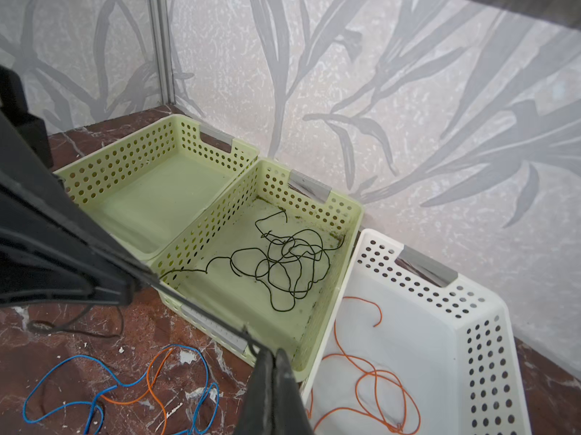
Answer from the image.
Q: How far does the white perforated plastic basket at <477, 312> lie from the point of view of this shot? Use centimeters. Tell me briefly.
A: About 38.5 cm.
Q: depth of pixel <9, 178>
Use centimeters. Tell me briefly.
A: Close to 7.1 cm.
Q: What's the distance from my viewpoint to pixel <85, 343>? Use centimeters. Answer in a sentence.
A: Its depth is about 27.4 cm.
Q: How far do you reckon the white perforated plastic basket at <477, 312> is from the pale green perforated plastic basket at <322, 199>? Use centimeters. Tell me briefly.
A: Around 28.1 cm.
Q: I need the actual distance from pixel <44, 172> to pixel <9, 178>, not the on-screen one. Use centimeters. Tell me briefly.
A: Somewhere around 1.0 cm.
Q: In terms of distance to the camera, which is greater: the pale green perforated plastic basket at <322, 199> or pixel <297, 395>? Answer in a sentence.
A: The pale green perforated plastic basket at <322, 199> lies farther out.
